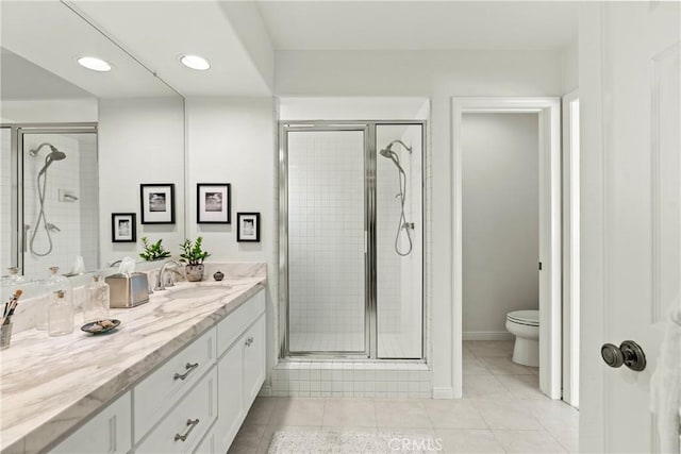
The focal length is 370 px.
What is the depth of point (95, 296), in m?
1.560
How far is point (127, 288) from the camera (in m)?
1.742
